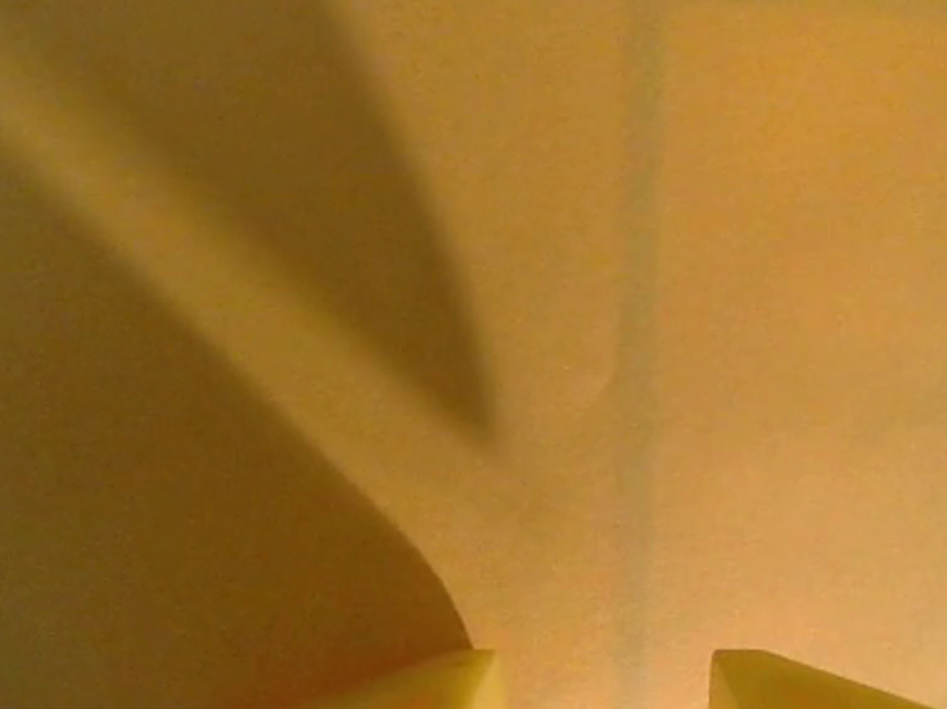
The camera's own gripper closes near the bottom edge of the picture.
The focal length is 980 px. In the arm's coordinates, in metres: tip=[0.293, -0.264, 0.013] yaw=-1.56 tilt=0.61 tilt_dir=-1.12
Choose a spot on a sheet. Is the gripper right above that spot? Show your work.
Sheet: at (792, 283)
Going straight down, the gripper lands at: (573, 671)
Error right in the picture ≈ 0.026 m
Error up in the picture ≈ 0.037 m
Picture right, in the arm's axes = (cos(yaw), sin(yaw)) = (cos(-1.56), sin(-1.56)) = (0.011, -1.000)
Picture up, in the arm's axes = (-sin(yaw), cos(yaw)) = (1.000, 0.011)
Move = error right · picture right + error up · picture up = 0.026 · (0.011, -1.000) + 0.037 · (1.000, 0.011) = (0.037, -0.026) m
Goal = tip + move = (0.293, -0.264) + (0.037, -0.026) = (0.330, -0.290) m
Distance to move = √(0.037² + (-0.026)²) = 0.045 m
Lined up (within 0.02 m)? 0.045 ≥ 0.02, so no
